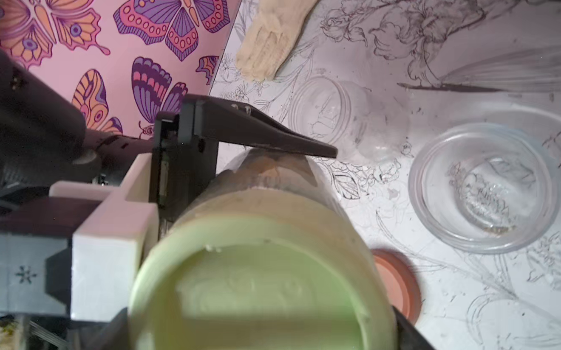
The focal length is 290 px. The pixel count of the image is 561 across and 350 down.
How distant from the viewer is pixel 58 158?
155mm

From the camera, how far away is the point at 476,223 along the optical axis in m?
0.287

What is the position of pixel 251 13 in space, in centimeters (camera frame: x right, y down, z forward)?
(-5.8, -29.5, 54.3)

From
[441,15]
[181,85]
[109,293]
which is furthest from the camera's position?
[181,85]

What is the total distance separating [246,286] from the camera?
85 mm

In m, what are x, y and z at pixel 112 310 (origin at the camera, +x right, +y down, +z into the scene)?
(-0.053, 0.040, 0.088)

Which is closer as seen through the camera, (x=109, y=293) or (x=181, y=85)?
(x=109, y=293)

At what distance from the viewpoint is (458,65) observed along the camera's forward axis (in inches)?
11.97

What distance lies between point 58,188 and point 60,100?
8.4 cm

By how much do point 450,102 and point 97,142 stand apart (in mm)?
325

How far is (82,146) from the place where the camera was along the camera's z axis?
174 mm

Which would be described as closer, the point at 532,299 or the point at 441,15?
the point at 532,299

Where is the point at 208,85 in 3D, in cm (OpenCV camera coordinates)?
(-18.8, -21.7, 71.2)

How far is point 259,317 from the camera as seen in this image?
87 mm

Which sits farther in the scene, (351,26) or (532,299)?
(351,26)

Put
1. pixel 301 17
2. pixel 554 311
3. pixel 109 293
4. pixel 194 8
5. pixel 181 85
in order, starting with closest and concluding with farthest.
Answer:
pixel 109 293 → pixel 554 311 → pixel 301 17 → pixel 194 8 → pixel 181 85

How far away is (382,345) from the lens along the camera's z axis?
82mm

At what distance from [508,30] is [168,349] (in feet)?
1.166

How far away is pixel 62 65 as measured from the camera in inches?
19.91

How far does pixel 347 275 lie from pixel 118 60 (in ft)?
2.118

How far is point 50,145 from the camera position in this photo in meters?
0.152

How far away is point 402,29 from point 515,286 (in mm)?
267

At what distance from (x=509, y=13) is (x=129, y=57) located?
61.0 cm
